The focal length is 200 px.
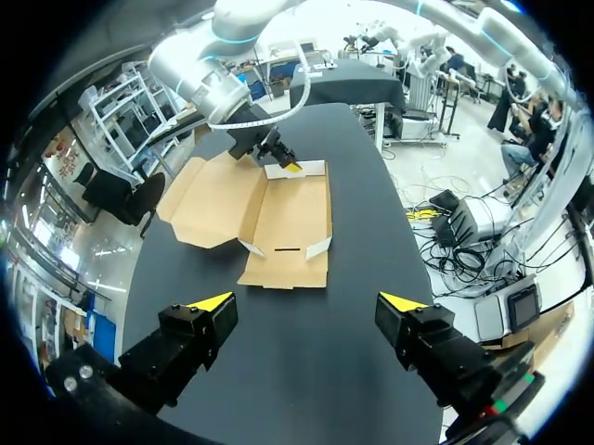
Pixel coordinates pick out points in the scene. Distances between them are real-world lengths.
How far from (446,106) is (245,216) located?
2.20 metres

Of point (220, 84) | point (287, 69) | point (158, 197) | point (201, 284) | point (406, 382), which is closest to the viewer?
point (406, 382)

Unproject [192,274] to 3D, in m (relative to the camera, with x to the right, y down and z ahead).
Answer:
(-0.240, 0.097, 0.357)

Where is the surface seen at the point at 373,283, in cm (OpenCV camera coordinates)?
(10.7, 8.5, 28.8)

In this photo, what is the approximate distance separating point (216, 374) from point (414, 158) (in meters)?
1.91

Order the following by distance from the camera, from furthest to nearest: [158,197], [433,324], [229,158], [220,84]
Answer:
[158,197]
[229,158]
[220,84]
[433,324]

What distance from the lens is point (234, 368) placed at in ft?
0.80

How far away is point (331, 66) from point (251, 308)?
6.045 feet

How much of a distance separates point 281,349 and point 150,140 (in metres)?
1.90

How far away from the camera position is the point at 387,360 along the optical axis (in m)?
0.22

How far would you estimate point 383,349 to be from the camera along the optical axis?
228mm

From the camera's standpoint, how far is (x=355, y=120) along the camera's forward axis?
57.9 cm

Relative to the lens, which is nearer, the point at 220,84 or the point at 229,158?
the point at 220,84

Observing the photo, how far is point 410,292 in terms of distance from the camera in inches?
10.46

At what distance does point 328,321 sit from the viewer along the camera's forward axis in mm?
269

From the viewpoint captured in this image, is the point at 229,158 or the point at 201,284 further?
the point at 229,158

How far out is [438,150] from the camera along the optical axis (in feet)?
4.96

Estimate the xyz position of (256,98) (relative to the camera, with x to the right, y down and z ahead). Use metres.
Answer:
(-1.017, -2.710, 3.298)

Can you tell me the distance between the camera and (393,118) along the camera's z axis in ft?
4.80

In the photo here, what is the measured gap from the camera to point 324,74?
1.07 metres

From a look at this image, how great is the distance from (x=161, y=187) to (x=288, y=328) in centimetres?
172.2

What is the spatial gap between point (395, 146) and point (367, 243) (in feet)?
5.60

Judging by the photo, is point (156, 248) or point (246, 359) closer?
point (246, 359)
